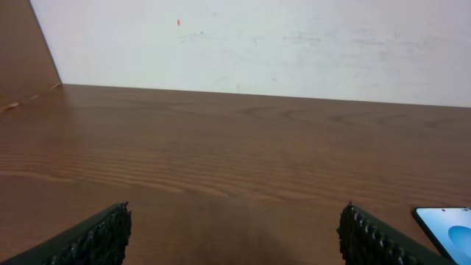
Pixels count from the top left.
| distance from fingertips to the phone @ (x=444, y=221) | 32.2 cm |
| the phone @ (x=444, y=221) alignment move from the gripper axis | right by 25.0 cm, down by 15.0 cm |
